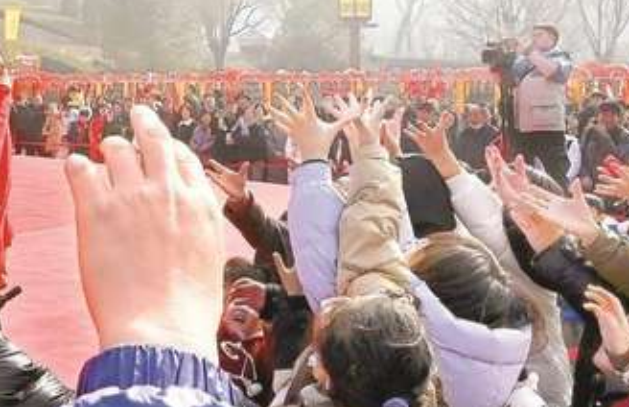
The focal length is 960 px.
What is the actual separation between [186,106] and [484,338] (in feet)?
54.2

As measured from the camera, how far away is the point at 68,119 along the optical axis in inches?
768

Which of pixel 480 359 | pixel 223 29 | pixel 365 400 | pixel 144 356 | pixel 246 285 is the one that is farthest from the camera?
pixel 223 29

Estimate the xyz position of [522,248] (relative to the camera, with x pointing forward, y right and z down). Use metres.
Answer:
(3.01, 0.65, 0.14)

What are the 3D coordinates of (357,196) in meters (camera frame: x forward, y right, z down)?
(2.46, 0.11, -0.02)

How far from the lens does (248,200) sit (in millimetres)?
3306

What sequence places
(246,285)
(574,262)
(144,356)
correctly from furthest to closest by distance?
1. (246,285)
2. (574,262)
3. (144,356)

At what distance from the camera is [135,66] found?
40.8 metres

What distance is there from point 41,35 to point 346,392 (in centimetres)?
4687

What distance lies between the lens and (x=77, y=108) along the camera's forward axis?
2043cm

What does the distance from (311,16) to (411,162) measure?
39.9 meters

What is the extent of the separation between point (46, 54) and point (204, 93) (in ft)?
58.8

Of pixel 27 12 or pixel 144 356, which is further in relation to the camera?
pixel 27 12

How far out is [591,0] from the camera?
146ft

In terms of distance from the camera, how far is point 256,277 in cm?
335

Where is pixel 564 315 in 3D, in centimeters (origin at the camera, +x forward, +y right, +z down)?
(383, 99, 44)

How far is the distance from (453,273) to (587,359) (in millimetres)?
670

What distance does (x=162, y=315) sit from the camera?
703 mm

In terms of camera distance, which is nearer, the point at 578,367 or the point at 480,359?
the point at 480,359

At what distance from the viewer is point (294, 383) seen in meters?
2.10

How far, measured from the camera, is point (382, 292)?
6.32 ft

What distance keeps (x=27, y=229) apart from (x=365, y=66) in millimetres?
39091

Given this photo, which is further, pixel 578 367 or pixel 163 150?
pixel 578 367
